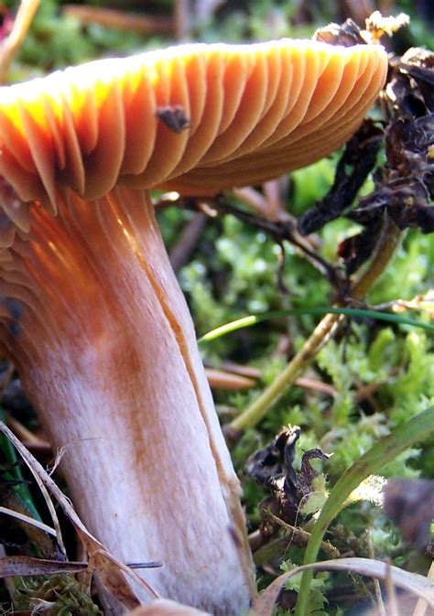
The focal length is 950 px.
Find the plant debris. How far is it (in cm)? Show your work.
Pixel: (283, 478)
Edges: (274, 534), (291, 426)
Apparent size = √((291 − 274)² + (534 − 426)²) = 109 px
True size ≈ 1.1 cm
Depth = focal length × true size / apparent size = 950 × 1.1 / 109 = 9.6 cm
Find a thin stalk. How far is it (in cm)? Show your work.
Pixel: (321, 330)
Edges: (239, 429), (400, 232)
Apparent size = √((400 − 239)² + (429 − 232)²) = 254 px
True size ≈ 3.0 cm
Depth = focal length × true size / apparent size = 950 × 3.0 / 254 = 11.2 cm
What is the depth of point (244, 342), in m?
0.135
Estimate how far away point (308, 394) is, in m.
0.122
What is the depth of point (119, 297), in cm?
9.7
